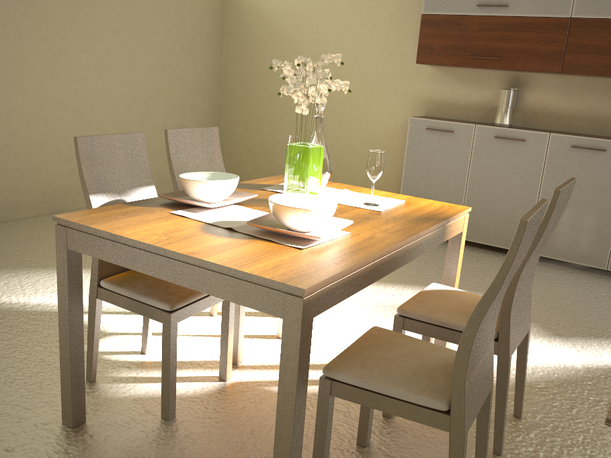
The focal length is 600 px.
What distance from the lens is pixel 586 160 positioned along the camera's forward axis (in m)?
4.42

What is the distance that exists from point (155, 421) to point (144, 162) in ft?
3.47

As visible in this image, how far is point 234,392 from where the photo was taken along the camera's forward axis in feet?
8.20

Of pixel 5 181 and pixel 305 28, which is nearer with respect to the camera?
pixel 5 181

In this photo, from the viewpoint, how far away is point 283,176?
3.08m

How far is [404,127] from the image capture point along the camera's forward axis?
18.0 ft

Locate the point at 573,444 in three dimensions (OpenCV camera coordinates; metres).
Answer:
(1.04, 0.84, 2.30)

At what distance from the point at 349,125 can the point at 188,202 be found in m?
3.78

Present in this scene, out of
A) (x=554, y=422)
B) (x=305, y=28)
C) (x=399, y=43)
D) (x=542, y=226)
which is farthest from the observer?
(x=305, y=28)

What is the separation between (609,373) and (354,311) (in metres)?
1.35

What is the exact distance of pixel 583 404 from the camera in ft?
8.55

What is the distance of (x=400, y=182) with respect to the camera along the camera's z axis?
5.62 metres

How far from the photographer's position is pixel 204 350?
2844 millimetres

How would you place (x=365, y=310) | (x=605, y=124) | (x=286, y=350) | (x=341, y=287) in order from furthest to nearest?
(x=605, y=124)
(x=365, y=310)
(x=341, y=287)
(x=286, y=350)

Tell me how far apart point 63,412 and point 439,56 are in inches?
155

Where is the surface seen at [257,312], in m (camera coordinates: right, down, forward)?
(-0.27, 0.47, 3.34)

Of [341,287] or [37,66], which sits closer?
[341,287]

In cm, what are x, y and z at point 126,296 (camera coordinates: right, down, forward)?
(-68, 26, 229)

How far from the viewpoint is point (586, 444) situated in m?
2.31

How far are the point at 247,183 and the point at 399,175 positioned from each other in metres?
3.04

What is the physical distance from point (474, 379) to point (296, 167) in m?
1.09

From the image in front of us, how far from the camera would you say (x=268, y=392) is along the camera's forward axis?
2519mm

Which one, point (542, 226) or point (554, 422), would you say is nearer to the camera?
point (542, 226)
